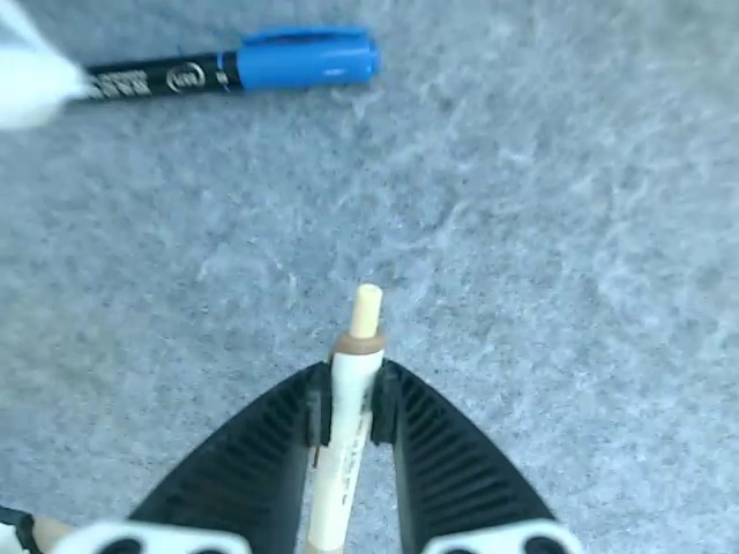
**Say which is nearer to the lens: the beige pencil at (356, 347) or pixel (641, 43).**
the beige pencil at (356, 347)

**Say which is nearer to the lens: pixel (15, 478) or the pen at (232, 68).**
the pen at (232, 68)

**Say which is nearer to the lens: pixel (723, 468) or pixel (351, 195).**
pixel (351, 195)

**Say which is nearer to the lens: pixel (591, 449) or pixel (570, 218).**
pixel (570, 218)

**Quick check: how far is the beige pencil at (356, 347) from the pen at (232, 68) (centimetres)?**
8.9 centimetres

**Let me know the depth of pixel (25, 350). Measure in centimetres.**
20.2 centimetres

